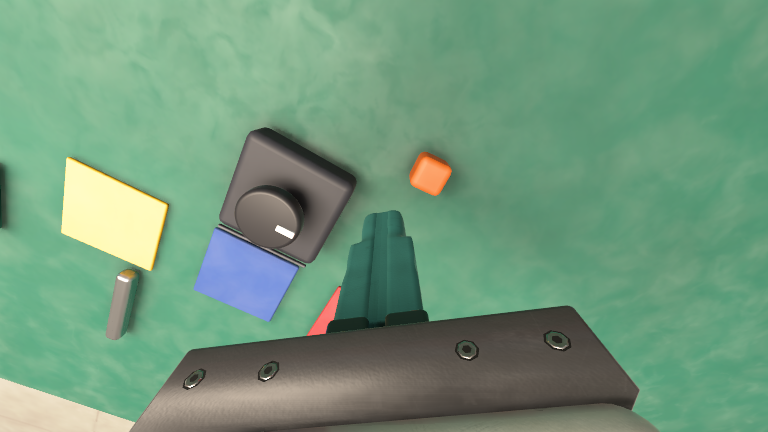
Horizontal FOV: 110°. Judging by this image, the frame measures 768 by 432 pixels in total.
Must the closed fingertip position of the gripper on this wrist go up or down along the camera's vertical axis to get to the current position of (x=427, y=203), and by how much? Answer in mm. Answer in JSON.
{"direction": "up", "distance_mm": 23}

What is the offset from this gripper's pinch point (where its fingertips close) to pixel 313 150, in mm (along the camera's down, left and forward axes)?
(-72, 69, 106)

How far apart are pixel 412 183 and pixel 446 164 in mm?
33

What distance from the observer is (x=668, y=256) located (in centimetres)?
29.0

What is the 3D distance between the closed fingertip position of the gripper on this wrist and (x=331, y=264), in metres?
0.178

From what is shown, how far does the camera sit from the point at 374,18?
0.214 m

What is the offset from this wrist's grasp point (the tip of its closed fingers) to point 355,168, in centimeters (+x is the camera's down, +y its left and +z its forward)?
(-5.6, 2.9, 11.2)

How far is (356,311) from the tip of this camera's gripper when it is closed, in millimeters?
73

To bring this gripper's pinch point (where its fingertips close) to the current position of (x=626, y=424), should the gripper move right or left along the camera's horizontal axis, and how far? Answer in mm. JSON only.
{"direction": "right", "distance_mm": 34}

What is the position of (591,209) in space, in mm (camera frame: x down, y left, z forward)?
(-6, -207, 272)

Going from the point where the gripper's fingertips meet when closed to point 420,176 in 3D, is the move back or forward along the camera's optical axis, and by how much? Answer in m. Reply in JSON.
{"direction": "forward", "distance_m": 0.082}

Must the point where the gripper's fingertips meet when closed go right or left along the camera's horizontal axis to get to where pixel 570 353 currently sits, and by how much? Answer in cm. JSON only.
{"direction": "right", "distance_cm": 3.4}

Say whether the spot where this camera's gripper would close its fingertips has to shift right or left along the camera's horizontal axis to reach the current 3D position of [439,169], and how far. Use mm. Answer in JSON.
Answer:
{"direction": "right", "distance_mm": 46}

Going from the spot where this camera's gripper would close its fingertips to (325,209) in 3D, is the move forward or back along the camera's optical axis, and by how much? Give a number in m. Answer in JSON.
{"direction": "forward", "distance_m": 0.093}

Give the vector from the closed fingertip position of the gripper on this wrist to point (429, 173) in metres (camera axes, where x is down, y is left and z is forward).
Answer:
(-0.046, -0.037, 0.080)

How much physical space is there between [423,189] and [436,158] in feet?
0.096

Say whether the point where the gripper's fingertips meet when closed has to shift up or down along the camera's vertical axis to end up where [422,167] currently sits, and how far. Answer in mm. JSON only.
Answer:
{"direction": "up", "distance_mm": 51}

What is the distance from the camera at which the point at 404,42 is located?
22.0cm

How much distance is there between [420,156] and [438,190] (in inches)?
1.35

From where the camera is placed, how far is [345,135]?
25.2 cm
